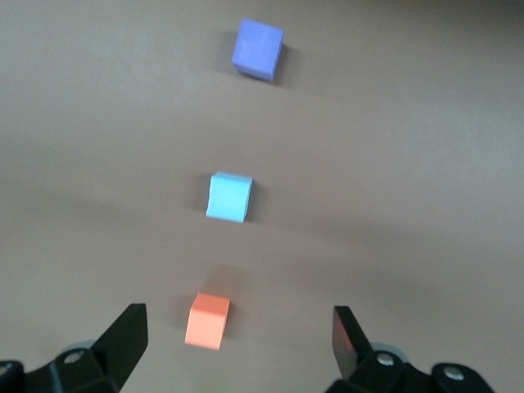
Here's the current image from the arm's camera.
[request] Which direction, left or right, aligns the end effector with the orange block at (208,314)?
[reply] Confirmed: left.
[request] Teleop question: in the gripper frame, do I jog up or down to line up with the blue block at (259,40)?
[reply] Go up.
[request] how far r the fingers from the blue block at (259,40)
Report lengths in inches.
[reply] It's 15.5 inches.
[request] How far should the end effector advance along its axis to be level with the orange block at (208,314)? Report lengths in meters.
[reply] Estimated 0.343 meters.
